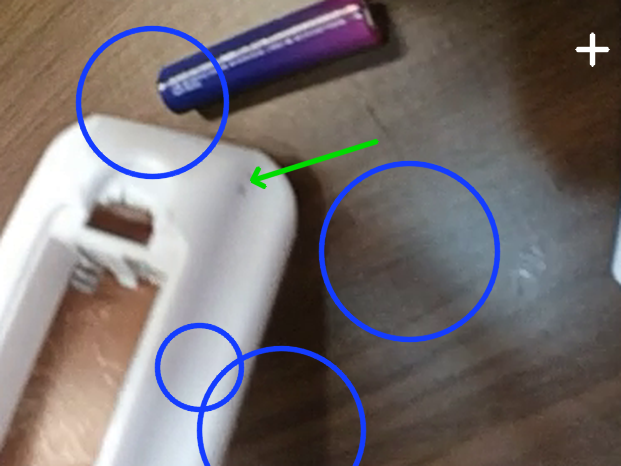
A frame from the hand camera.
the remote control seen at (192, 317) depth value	3.1 inches
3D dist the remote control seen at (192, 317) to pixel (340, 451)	1.9 inches
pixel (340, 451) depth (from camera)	4.2 inches
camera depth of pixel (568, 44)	3.2 inches
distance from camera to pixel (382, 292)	3.9 inches
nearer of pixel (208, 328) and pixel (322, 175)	pixel (208, 328)
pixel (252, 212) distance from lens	3.5 inches
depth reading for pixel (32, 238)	3.3 inches
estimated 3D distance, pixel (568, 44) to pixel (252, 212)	2.3 inches
